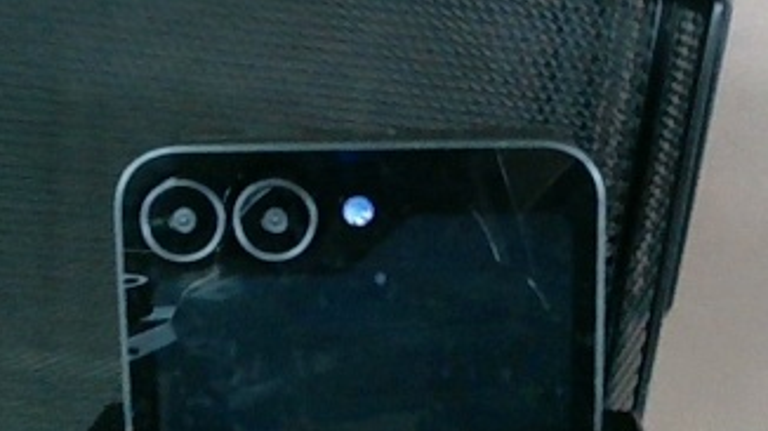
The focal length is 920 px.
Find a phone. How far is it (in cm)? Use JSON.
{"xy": [363, 323], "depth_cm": 14.4}
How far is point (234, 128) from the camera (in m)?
0.353
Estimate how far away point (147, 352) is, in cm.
14.2
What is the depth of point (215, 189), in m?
0.140
